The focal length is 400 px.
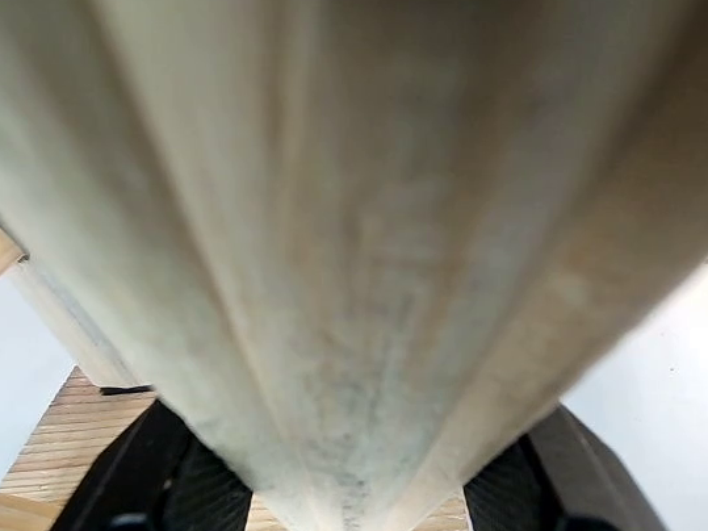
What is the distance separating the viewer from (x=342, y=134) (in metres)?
0.04

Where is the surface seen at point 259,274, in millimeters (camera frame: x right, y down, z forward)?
(-11, 1, 45)

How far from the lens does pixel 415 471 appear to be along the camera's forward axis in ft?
0.20

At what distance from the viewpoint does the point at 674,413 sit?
0.666ft

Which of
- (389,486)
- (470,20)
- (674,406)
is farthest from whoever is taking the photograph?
(674,406)

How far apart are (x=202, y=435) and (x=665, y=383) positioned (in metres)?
0.26

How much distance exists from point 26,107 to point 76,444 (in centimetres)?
17.9

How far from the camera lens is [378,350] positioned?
4.7 centimetres

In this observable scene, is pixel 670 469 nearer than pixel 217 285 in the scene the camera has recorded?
No

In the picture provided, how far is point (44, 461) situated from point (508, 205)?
0.20m

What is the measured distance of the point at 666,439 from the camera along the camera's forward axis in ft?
0.63

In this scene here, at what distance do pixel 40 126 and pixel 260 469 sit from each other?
0.183ft

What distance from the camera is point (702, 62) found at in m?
0.04

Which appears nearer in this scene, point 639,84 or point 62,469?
point 639,84

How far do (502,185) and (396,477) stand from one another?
0.05 meters

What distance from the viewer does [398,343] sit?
1.85 inches

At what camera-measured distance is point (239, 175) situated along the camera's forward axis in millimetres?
43

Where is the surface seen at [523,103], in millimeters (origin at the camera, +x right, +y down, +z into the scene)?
(17, -16, 42)

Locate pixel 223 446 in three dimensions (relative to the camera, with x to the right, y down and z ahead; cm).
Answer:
(-2.1, 2.9, 6.0)

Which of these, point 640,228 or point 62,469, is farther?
point 62,469

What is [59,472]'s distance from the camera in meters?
0.15

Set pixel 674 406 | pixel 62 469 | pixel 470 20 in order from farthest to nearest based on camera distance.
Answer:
pixel 674 406 → pixel 62 469 → pixel 470 20

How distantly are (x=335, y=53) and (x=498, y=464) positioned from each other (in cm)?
6.1
